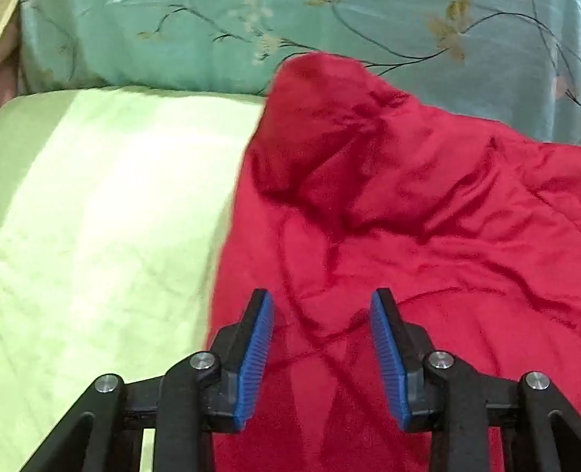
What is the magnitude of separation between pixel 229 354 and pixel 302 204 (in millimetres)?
96

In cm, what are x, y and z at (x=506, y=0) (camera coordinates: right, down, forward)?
(20.0, -22.1, 20.3)

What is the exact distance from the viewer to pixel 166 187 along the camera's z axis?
0.854ft

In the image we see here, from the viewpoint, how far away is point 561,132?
0.971 ft

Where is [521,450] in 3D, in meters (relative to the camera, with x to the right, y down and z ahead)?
(0.048, 0.049, 0.048)

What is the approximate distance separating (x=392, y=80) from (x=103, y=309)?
12.73 inches

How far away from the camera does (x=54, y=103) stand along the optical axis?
313 millimetres

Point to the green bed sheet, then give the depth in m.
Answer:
(69, 238), 0.228 m

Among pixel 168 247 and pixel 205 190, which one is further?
pixel 205 190

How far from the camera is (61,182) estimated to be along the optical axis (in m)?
0.26

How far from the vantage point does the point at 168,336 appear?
0.655ft

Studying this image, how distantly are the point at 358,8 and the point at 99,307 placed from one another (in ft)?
1.05

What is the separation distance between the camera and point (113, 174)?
0.865 feet

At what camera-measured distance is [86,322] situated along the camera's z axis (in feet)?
0.64

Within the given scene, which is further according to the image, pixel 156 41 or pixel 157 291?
pixel 156 41

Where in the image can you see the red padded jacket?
[445,264]

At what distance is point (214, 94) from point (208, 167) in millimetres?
109

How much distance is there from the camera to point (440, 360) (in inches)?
2.84

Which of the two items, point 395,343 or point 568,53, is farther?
point 568,53
